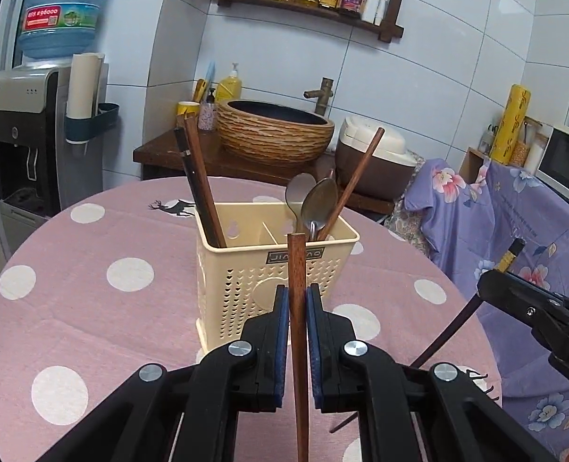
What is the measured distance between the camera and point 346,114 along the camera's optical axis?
1.116 m

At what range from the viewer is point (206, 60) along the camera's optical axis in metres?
1.014

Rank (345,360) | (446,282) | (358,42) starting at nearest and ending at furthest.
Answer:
(345,360), (446,282), (358,42)

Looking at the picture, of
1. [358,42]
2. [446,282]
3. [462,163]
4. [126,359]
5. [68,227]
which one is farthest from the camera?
[462,163]

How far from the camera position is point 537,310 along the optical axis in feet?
0.314

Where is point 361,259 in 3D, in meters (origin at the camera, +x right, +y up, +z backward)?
(0.140, -0.052, -0.518)

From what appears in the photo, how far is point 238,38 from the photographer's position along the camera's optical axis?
3.176ft

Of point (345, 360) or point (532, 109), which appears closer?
point (345, 360)

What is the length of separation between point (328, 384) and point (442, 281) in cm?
53.5

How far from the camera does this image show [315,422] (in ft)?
0.800

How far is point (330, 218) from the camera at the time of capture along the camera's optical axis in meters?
0.293

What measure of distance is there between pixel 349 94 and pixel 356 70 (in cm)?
10.8

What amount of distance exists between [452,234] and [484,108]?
0.768m

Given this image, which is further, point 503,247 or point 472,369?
point 503,247

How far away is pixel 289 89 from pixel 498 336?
118.9 centimetres

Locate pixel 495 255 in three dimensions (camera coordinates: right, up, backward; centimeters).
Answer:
(75.7, -9.8, -84.2)

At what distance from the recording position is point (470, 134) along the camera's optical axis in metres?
1.102

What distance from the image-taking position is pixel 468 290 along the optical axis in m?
0.803

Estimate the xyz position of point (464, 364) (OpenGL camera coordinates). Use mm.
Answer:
(257, -198, -329)

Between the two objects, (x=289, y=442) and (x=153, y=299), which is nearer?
(x=289, y=442)

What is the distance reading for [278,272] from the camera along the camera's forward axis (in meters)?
0.244

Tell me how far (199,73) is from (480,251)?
129.0 centimetres

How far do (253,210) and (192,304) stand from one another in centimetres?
15.8
